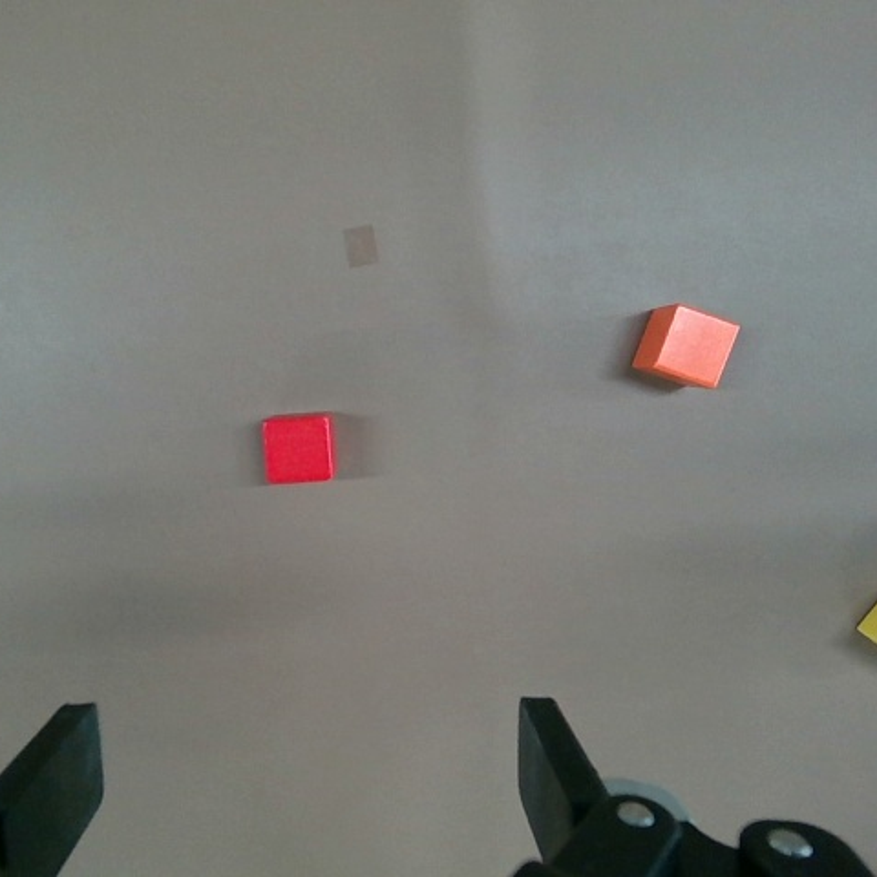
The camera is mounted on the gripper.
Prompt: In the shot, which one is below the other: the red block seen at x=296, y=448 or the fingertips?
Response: the fingertips

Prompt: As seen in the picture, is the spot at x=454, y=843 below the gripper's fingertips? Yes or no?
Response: yes

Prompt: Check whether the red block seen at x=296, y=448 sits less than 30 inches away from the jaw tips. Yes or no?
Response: yes

